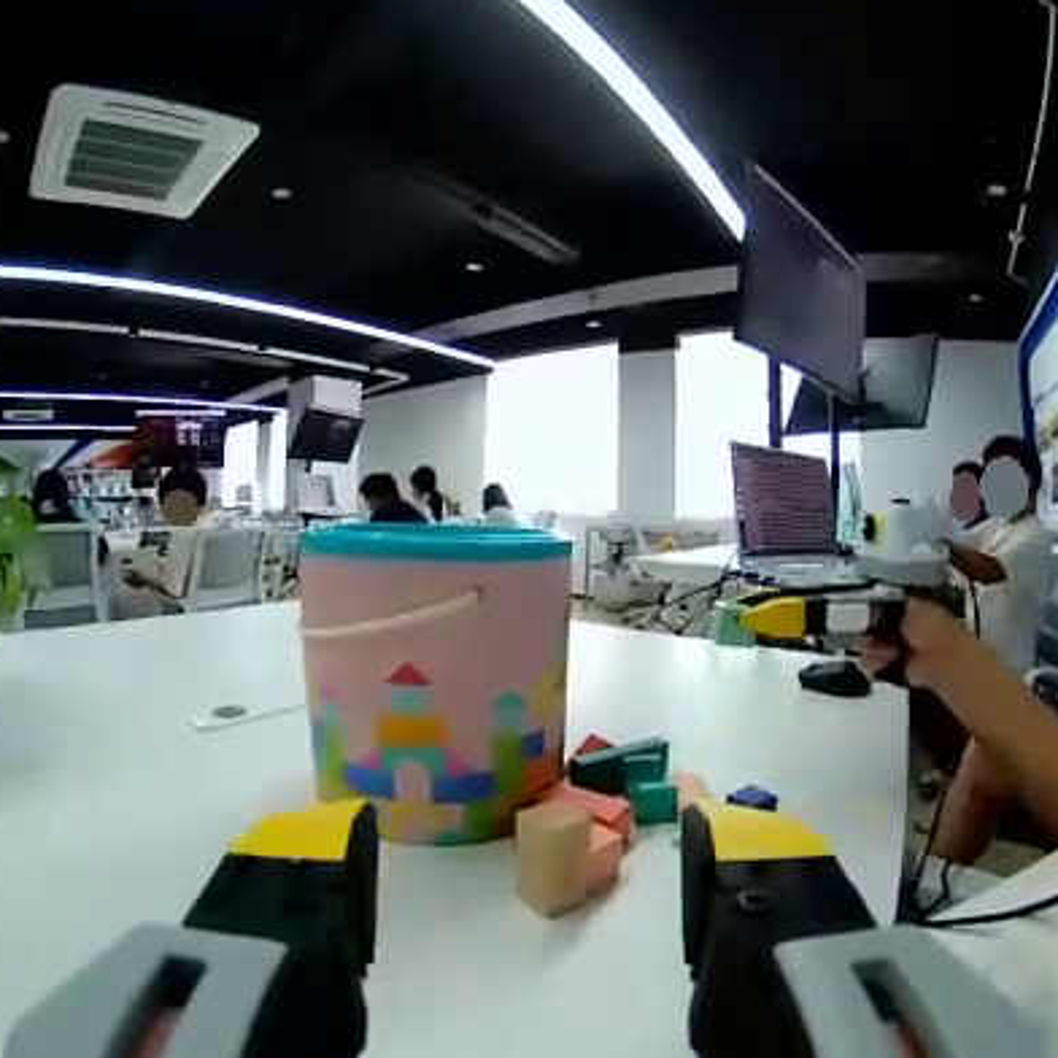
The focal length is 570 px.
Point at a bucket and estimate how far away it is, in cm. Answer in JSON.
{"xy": [433, 622], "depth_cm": 32.3}
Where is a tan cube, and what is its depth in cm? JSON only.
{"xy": [551, 835], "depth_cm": 26.7}
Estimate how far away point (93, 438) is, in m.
5.27
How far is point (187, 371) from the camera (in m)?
5.78
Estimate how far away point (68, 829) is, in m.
0.27
